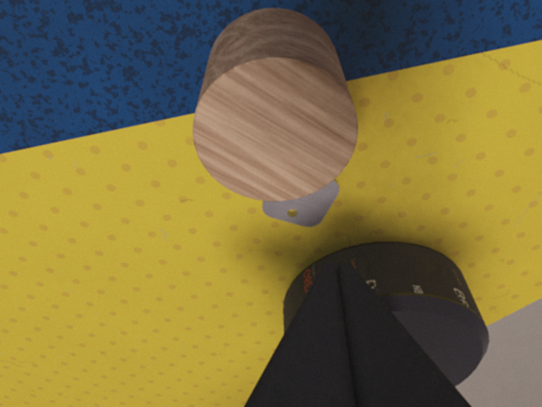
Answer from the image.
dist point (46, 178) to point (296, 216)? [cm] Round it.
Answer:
9
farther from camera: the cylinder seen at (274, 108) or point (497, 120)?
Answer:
point (497, 120)
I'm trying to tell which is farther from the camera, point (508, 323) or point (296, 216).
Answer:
point (508, 323)
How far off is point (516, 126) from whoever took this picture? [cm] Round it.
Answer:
15
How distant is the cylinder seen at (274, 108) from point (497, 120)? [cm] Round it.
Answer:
9
